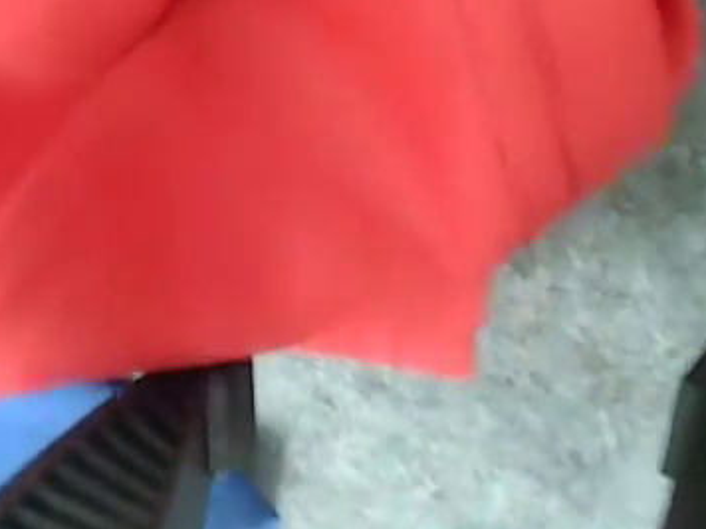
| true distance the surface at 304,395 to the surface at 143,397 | 40 mm |
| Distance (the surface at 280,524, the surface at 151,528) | 67 mm |
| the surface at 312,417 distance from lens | 151 mm |
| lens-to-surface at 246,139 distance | 110 mm |
